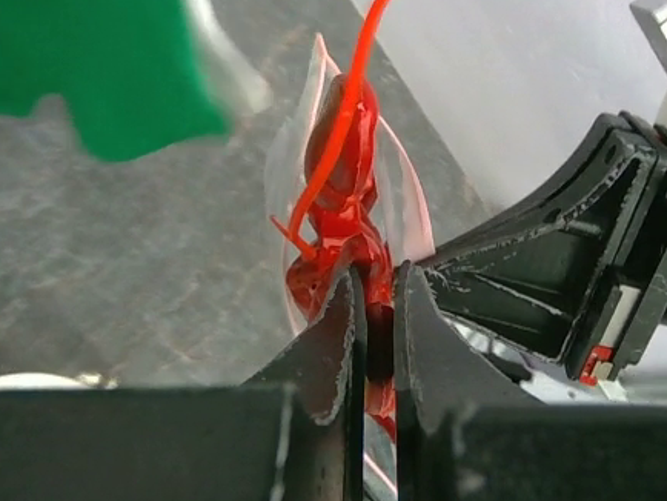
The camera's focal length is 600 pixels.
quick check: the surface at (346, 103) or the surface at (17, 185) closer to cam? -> The surface at (346, 103).
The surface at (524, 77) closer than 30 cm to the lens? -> Nope.
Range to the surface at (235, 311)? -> 55.9 cm.
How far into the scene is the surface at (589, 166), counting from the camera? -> 23.3 cm.
